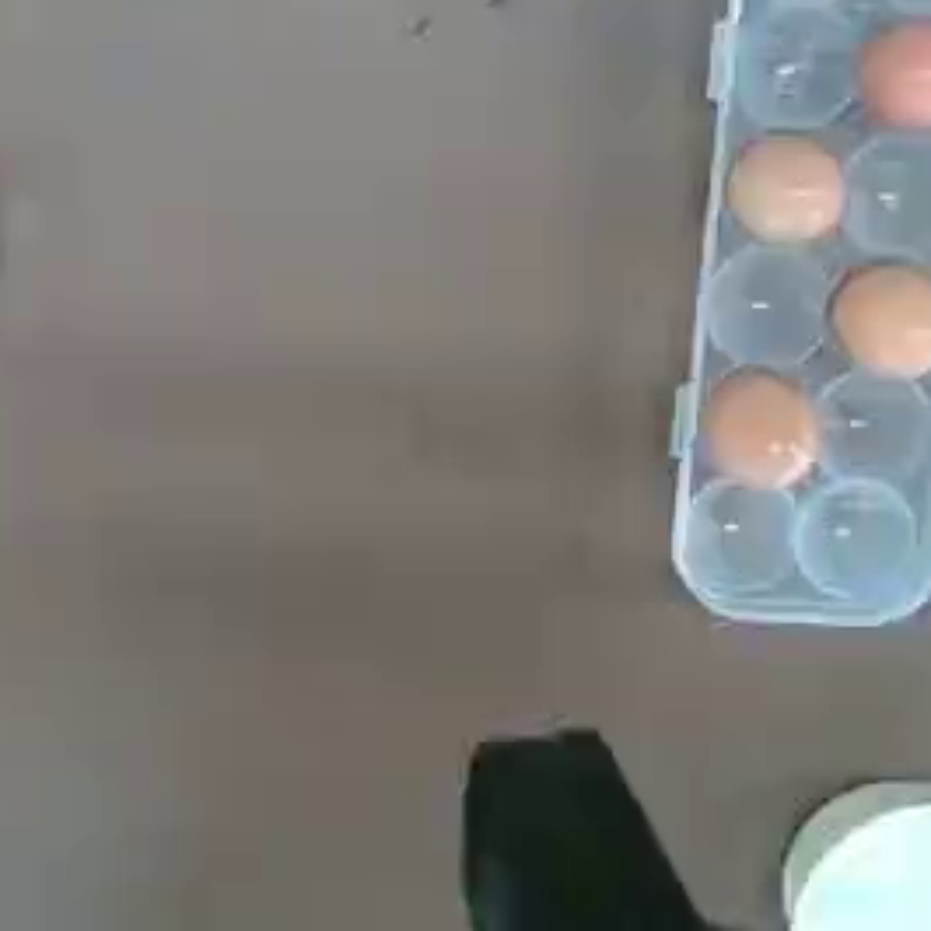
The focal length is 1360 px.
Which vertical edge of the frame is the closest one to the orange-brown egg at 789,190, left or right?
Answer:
right
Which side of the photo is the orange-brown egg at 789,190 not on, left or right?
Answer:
left
